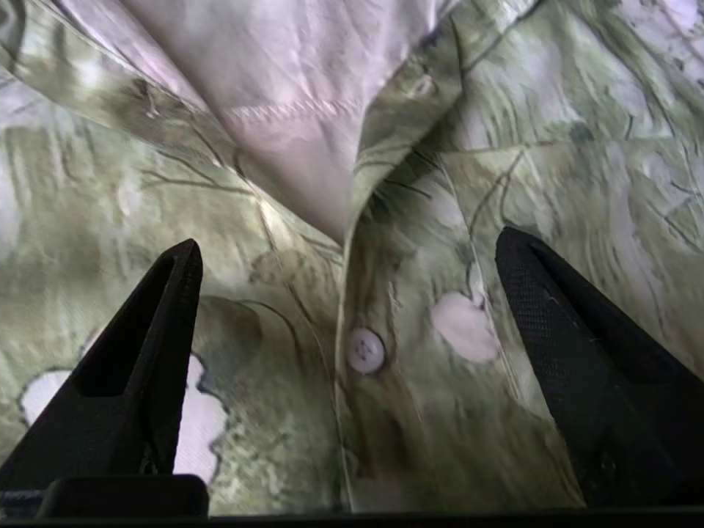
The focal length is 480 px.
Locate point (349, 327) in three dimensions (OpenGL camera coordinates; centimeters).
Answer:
(-0.1, -2.0, -14.9)

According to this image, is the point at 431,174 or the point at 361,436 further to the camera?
the point at 431,174

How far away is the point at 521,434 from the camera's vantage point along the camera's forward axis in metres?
0.144

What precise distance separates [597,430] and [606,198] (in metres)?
0.137

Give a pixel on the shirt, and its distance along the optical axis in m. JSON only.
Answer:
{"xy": [21, 243], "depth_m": 0.137}

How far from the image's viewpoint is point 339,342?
0.146 meters

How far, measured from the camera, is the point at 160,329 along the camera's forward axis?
9.4 cm

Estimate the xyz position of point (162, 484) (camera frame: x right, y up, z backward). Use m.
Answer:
(-0.026, -0.030, -0.061)

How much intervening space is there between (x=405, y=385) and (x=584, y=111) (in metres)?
0.151

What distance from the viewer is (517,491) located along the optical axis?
13.4 cm

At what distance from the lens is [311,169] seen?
0.563 feet

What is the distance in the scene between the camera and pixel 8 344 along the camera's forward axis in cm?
12.6

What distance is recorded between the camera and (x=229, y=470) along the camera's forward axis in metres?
0.128

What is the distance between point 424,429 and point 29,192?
144 mm

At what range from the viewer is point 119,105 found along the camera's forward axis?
0.154 m

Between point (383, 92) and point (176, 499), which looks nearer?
point (176, 499)

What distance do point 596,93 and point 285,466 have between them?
20.5cm
